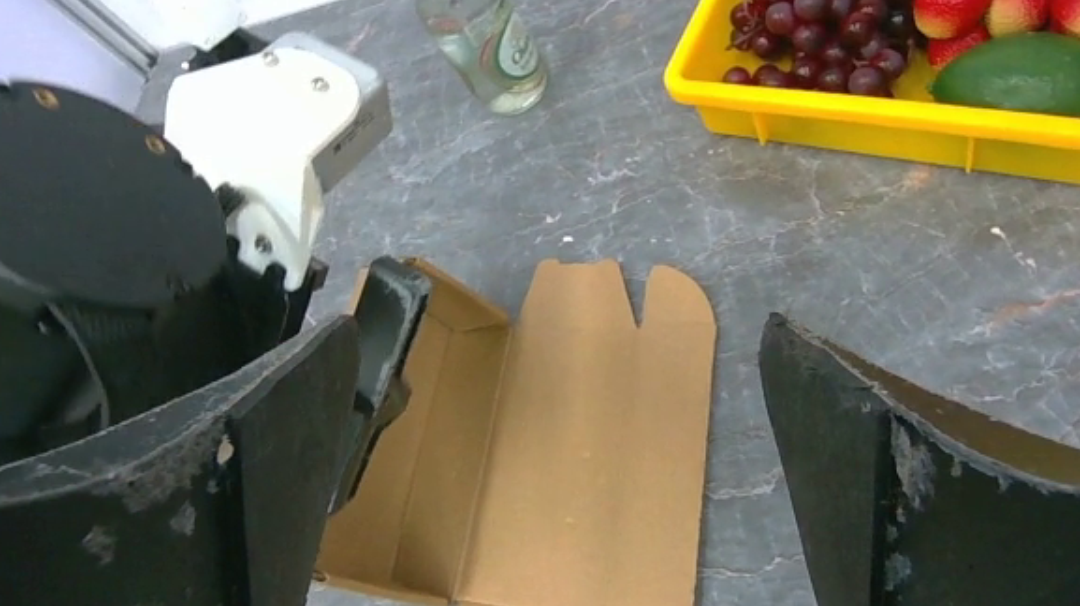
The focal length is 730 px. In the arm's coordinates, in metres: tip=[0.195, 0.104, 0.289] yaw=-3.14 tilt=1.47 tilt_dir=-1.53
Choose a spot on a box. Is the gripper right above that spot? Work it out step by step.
Box: pixel (530, 494)
Going straight down, the gripper lands at: (782, 563)
Error right in the picture ≈ -0.141 m
Error up in the picture ≈ 0.049 m
Picture right, in the arm's axes = (cos(yaw), sin(yaw)) = (cos(-3.14), sin(-3.14)) = (-1.000, -0.002)
Picture up, in the arm's axes = (-sin(yaw), cos(yaw)) = (0.002, -1.000)
Move = error right × picture right + error up × picture up = -0.141 × (-1.000, -0.002) + 0.049 × (0.002, -1.000) = (0.141, -0.049) m
Goal = tip + move = (0.195, 0.104) + (0.141, -0.049) = (0.336, 0.055) m
Distance to move = √(0.141² + (-0.049)²) = 0.149 m
Lined up (within 0.02 m)? 0.149 ≥ 0.02, so no
